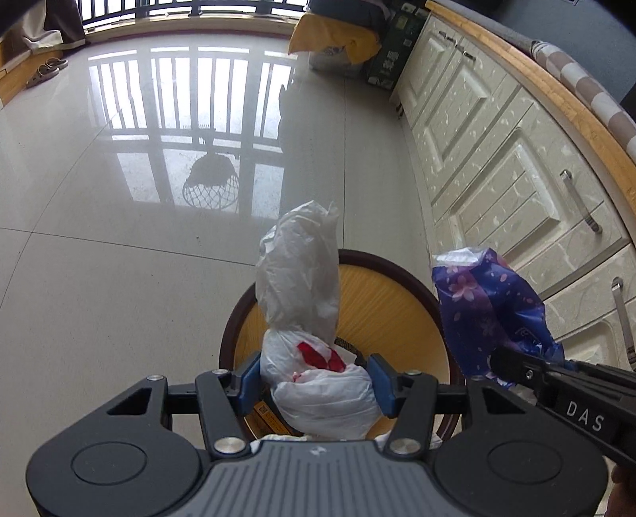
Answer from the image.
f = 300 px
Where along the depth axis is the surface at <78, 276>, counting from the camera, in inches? about 18.7 in
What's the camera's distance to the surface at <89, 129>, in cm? about 66.1 cm
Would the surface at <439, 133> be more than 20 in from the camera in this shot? yes
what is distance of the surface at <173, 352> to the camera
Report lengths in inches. about 18.6 in
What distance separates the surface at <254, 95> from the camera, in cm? about 87.5 cm
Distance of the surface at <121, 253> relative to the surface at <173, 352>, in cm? about 25.2 cm
